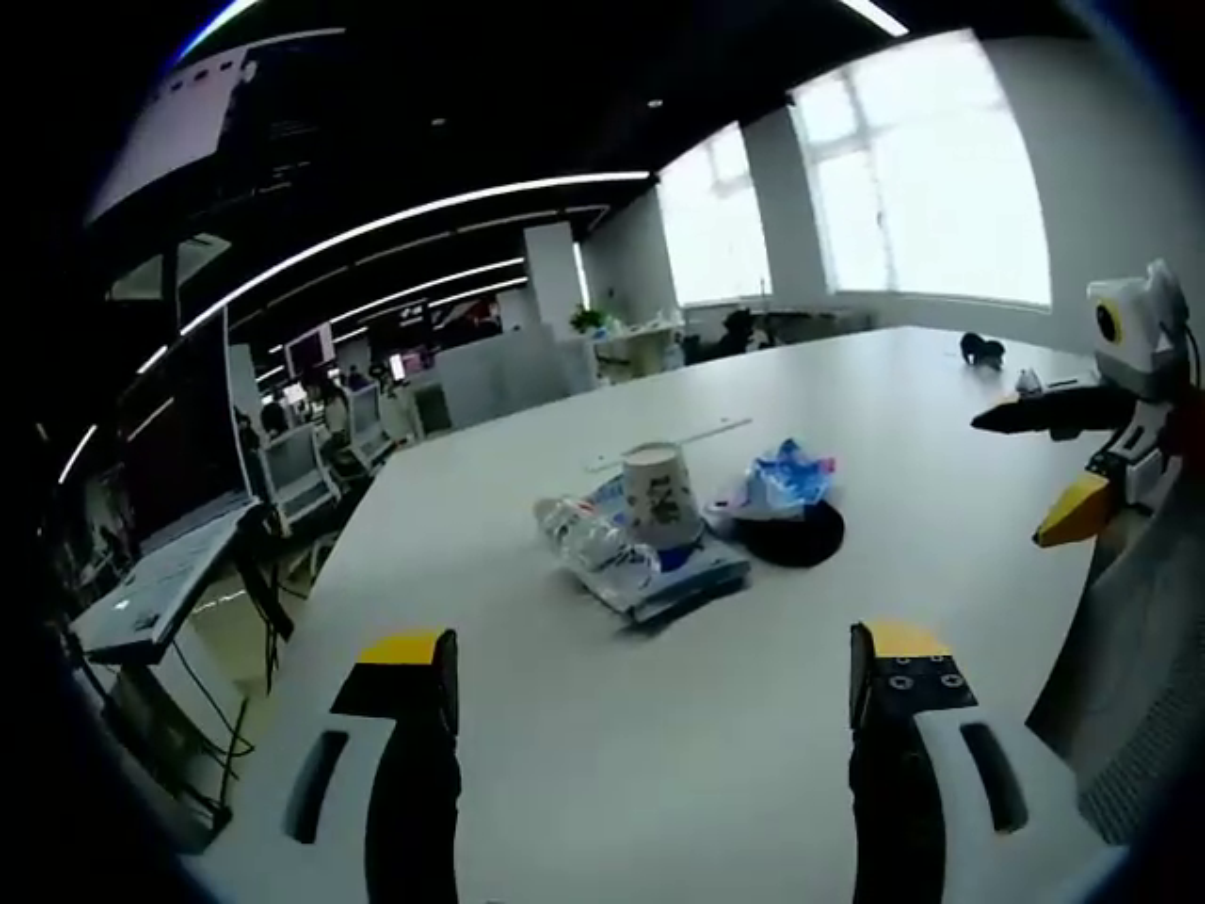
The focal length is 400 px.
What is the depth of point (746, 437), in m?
0.595
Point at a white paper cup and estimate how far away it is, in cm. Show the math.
Pixel: (663, 513)
Edges: (628, 505), (689, 487)
Size in the image = sqrt((689 - 628)**2 + (505 - 487)**2) = 64 px
Real size ~ 5.5 cm
Depth = focal length * real size / size in the image = 400 * 5.5 / 64 = 34.4 cm
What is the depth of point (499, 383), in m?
1.289
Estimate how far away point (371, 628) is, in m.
0.308
